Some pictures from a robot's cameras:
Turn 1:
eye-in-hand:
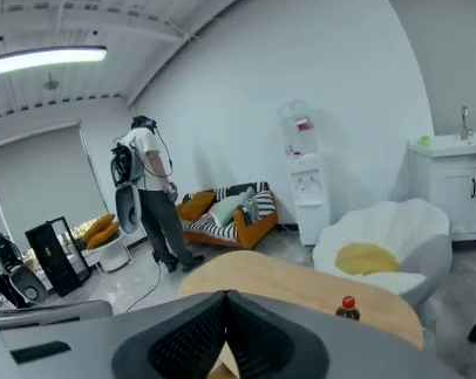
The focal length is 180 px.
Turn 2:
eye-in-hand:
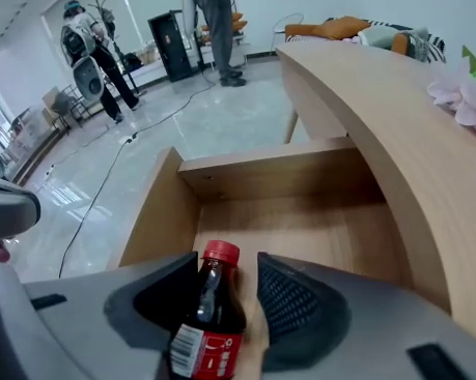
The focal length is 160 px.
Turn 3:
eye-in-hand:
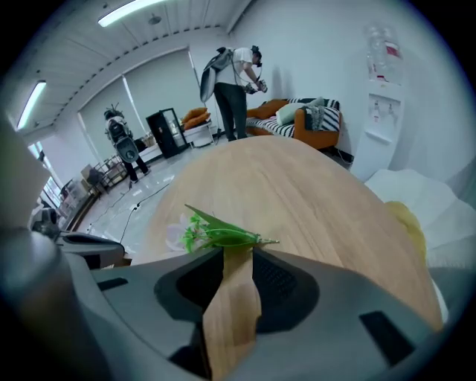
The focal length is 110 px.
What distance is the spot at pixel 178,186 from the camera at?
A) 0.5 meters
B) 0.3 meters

B

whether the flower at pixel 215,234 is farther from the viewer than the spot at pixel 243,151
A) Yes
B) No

B

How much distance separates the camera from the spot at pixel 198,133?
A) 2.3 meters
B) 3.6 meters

A

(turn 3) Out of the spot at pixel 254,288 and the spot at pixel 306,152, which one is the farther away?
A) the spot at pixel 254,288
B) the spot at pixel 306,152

B

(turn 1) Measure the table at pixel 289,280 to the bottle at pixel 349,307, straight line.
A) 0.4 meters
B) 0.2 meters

A

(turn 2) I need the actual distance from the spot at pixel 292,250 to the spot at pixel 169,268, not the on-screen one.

0.1 meters

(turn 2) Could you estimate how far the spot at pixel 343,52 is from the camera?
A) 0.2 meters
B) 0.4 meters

A

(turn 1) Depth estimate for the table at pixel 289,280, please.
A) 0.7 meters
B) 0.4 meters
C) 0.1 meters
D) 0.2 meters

A

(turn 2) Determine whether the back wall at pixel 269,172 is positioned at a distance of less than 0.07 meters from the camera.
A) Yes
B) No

B

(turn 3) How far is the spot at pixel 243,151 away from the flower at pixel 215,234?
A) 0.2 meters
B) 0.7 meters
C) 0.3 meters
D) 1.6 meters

C

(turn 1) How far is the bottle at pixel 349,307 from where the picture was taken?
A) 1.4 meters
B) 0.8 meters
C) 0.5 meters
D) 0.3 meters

D

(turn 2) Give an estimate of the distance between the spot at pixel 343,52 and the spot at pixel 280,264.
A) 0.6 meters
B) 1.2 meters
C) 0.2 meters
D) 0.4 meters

D

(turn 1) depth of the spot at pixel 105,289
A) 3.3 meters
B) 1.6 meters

B

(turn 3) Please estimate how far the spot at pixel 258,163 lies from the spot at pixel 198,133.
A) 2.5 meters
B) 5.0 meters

A

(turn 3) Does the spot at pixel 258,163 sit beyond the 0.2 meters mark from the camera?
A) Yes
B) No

A

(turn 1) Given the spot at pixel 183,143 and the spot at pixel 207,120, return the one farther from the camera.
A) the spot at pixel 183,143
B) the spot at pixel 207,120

A

